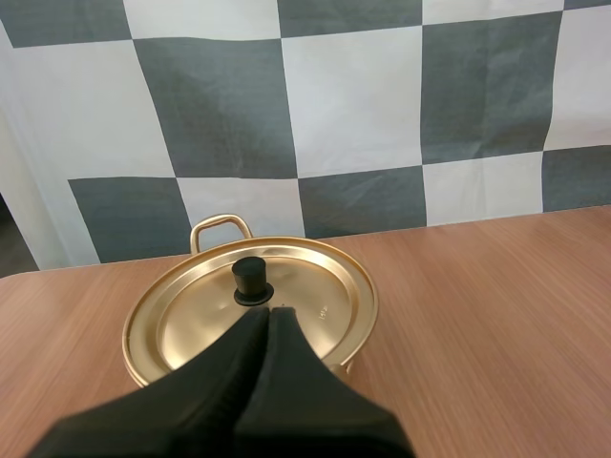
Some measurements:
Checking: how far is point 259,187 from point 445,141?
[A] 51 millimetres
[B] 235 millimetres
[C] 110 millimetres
[B] 235 millimetres
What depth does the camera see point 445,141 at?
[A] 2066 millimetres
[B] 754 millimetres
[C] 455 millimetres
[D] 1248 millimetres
[C] 455 millimetres
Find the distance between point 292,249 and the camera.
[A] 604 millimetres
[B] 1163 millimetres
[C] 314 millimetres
[C] 314 millimetres
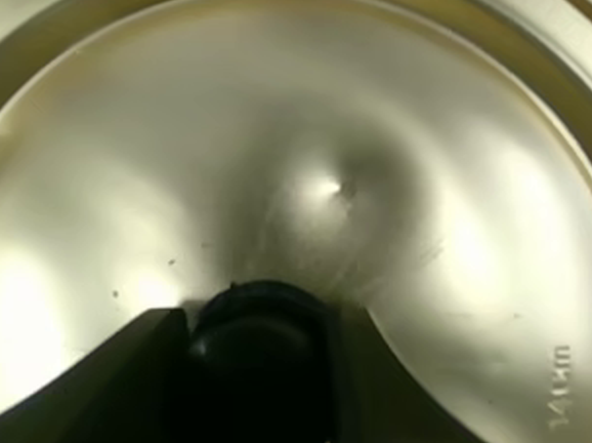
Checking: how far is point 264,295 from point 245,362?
12 millimetres
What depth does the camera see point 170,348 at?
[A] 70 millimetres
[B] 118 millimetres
[B] 118 millimetres
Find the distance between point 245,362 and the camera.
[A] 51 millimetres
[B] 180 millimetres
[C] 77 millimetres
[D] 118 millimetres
[D] 118 millimetres
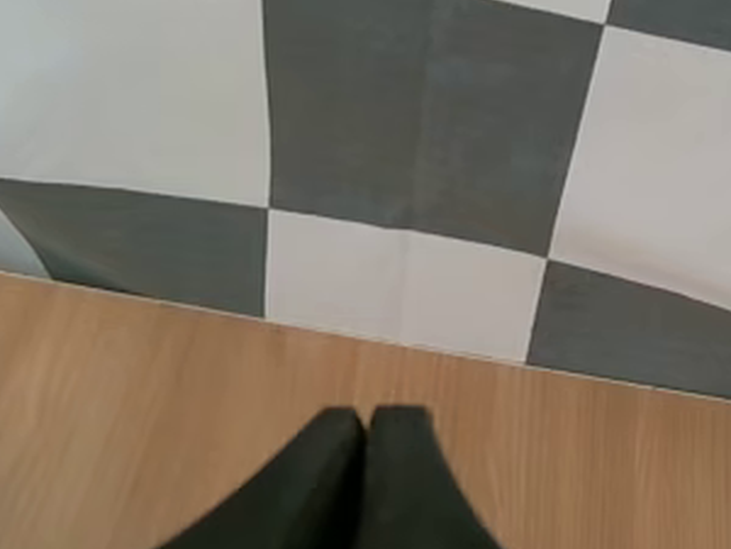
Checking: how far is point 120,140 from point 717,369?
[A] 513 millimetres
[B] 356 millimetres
[B] 356 millimetres
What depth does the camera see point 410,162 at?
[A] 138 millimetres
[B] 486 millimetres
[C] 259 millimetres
[B] 486 millimetres
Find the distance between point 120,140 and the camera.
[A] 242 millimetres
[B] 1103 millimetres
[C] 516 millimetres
[C] 516 millimetres
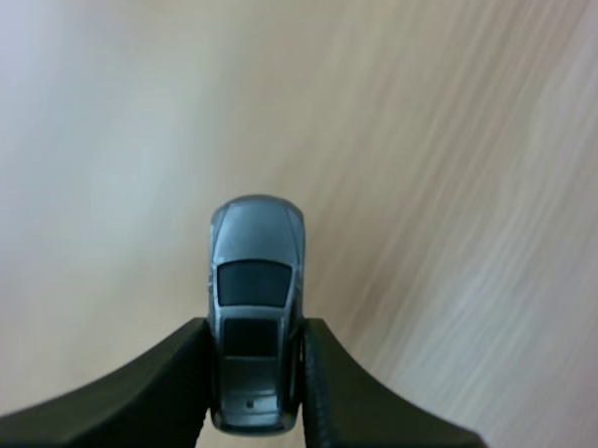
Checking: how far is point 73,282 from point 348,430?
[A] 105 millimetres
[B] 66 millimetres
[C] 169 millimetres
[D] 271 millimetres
[C] 169 millimetres
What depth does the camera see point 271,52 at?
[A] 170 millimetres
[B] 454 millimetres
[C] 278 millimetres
[A] 170 millimetres
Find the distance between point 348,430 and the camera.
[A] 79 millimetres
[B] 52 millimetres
[B] 52 millimetres
